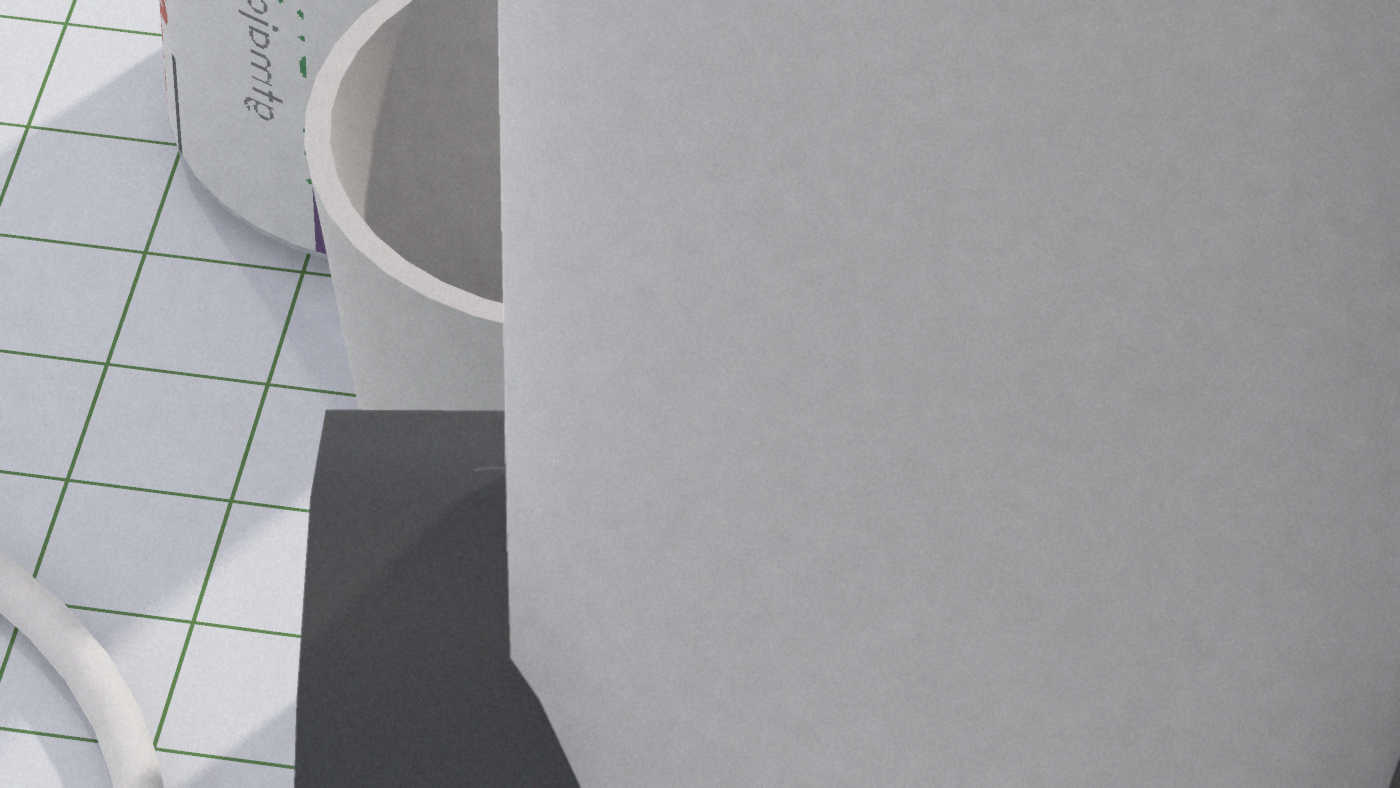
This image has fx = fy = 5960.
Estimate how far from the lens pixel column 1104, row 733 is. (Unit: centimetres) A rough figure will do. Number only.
49
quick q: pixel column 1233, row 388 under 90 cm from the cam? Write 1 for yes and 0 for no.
1
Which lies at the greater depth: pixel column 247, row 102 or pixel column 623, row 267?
pixel column 247, row 102
